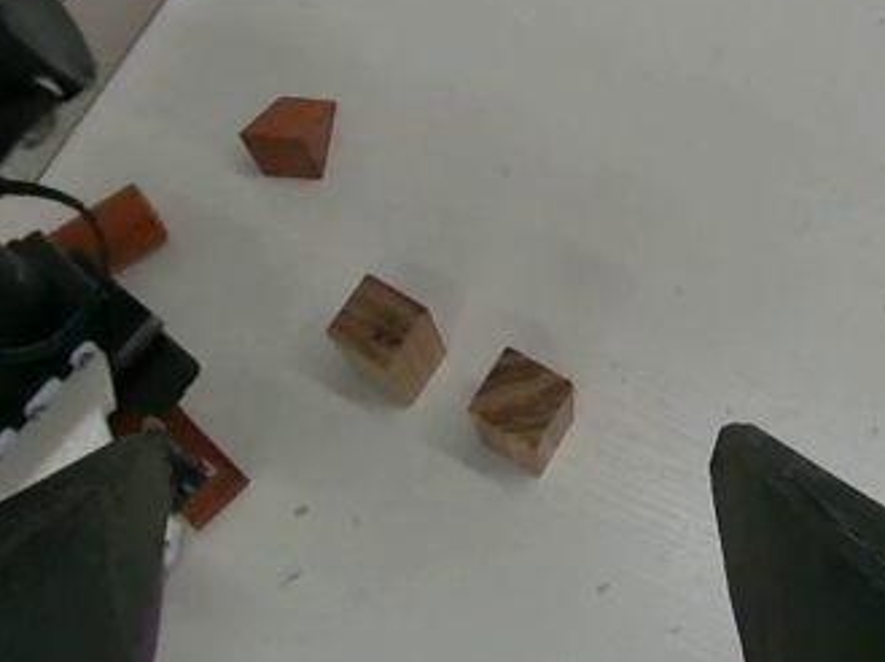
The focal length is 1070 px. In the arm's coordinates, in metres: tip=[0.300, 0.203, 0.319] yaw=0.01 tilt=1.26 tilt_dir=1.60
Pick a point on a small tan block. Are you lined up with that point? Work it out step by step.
Small tan block: at (383, 332)
Spot straight below the gripper: (528, 640)
Error right in the picture ≈ -0.050 m
Error up in the picture ≈ 0.110 m
Picture right, in the arm's axes = (cos(yaw), sin(yaw)) = (cos(0.01), sin(0.01)) = (1.000, 0.010)
Picture up, in the arm's axes = (-sin(yaw), cos(yaw)) = (-0.010, 1.000)
Move = error right × picture right + error up × picture up = -0.050 × (1.000, 0.010) + 0.110 × (-0.010, 1.000) = (-0.051, 0.110) m
Goal = tip + move = (0.300, 0.203) + (-0.051, 0.110) = (0.249, 0.313) m
Length of the move = √((-0.051)² + 0.110²) = 0.121 m
Lined up (within 0.02 m)? 0.121 ≥ 0.02, so no
